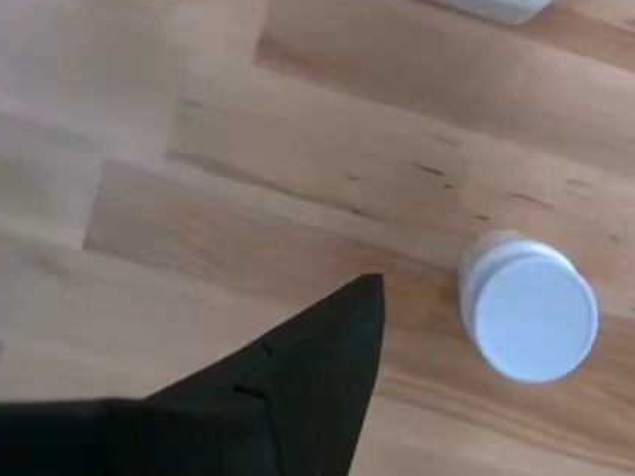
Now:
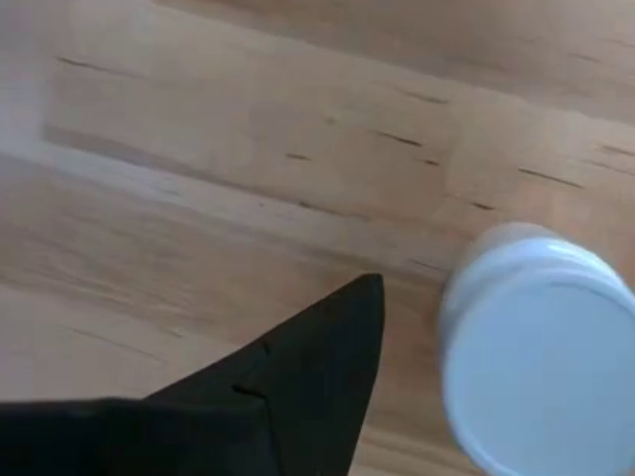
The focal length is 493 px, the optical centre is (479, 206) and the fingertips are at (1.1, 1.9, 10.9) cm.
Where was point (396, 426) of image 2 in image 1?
[411, 370]
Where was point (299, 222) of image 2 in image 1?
[351, 224]
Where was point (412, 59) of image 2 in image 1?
[438, 113]
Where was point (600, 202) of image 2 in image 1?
[565, 217]
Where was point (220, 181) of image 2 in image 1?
[294, 193]
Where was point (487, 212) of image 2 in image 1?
[485, 222]
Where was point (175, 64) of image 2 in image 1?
[265, 108]
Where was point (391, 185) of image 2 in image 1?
[419, 201]
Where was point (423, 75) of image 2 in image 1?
[445, 124]
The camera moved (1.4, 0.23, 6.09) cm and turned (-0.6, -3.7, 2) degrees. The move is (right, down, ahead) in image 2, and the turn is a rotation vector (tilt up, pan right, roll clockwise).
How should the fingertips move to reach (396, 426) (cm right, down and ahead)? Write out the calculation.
Match in image 1: (411, 370)
Lens distortion: small
Corrected for the turn = (411, 370) rotated by (0.6, 3.7, -2) degrees = (449, 365)
Parallax in y = 365 − 426 = -61 px
Pixels from centre = 365 − 206 = 159 px
Depth = (focal length × move down − pixels from centre × move ahead) ÷ parallax = (493 × 0.23 − 159 × 6.09) ÷ (-61) = (113.39 − 968.31) ÷ (-61) = -854.92 ÷ (-61) = 14.0 cm
Right of the camera = (x − centre x) × depth ÷ focal length = (396 − 479) × 14.0 ÷ 493 = -2.4 cm
Down from the camera = (y − centre y) × depth ÷ focal length = (426 − 206) × 14.0 ÷ 493 = 6.2 cm
From the fingertips = (right, down, depth) − fingertips = (-2.4, 6.2, 14.0) − (1.1, 1.9, 10.9) = (-3.5, 4.3, 3.1) cm
Between the fingers? no
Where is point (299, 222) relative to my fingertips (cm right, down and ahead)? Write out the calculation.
Match in image 1: (351, 224)
Lens distortion: small
Corrected for the turn = (351, 224) rotated by (0.6, 3.7, -2) degrees = (385, 222)
Parallax in x = 385 − 299 = 86 px
Pixels from centre = 385 − 479 = -94 px
Depth = (focal length × move right − pixels from centre × move ahead) ÷ parallax = (493 × 1.4 − (-94) × 6.09) ÷ 86 = (690.2 − (-572.46)) ÷ 86 = 1262.66 ÷ 86 = 14.7 cm
Right of the camera = (x − centre x) × depth ÷ focal length = (299 − 479) × 14.7 ÷ 493 = -5.4 cm
Down from the camera = (y − centre y) × depth ÷ focal length = (222 − 206) × 14.7 ÷ 493 = 0.5 cm
From the fingertips = (right, down, depth) − fingertips = (-5.4, 0.5, 14.7) − (1.1, 1.9, 10.9) = (-6.5, -1.4, 3.8) cm
Between the fingers? no
